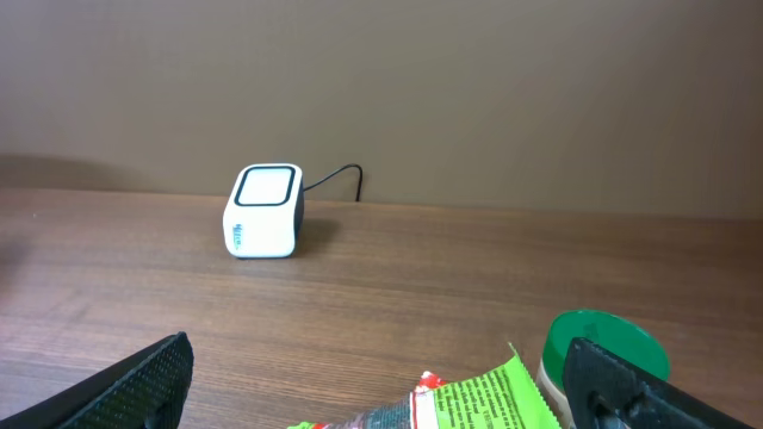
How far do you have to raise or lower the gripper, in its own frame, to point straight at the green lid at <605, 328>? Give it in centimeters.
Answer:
Move 10.0 cm down.
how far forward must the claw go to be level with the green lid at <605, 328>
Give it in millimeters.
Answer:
Something like 125 mm.
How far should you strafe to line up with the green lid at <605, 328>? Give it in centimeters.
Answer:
For the green lid at <605, 328>: 14.7 cm right.
